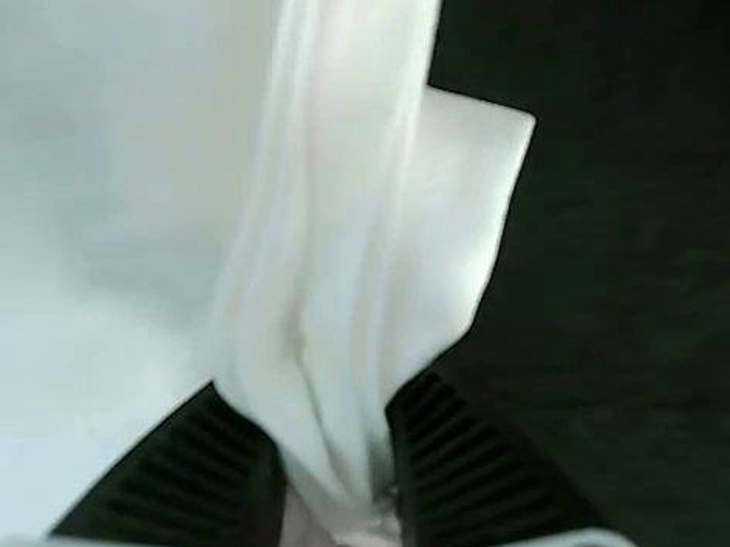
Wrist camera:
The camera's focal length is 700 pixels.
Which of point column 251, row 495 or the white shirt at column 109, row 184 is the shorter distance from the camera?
Point column 251, row 495
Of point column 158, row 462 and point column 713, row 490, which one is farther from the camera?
Point column 713, row 490
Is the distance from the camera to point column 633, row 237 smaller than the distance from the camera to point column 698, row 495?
Yes
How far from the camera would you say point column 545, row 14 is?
0.118 m
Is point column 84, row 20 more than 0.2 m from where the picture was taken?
No
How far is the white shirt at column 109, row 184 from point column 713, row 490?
0.149 m
